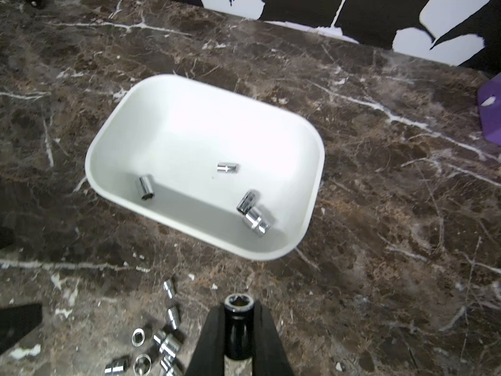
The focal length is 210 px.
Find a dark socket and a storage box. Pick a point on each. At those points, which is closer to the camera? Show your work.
Dark socket: pixel (239, 339), depth ≈ 8.2 cm
Storage box: pixel (107, 137), depth ≈ 23.9 cm
Compare the depths: 8.2 < 23.9
Closer: dark socket
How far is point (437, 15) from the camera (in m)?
0.332
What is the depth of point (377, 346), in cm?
22.0
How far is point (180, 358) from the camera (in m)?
0.217
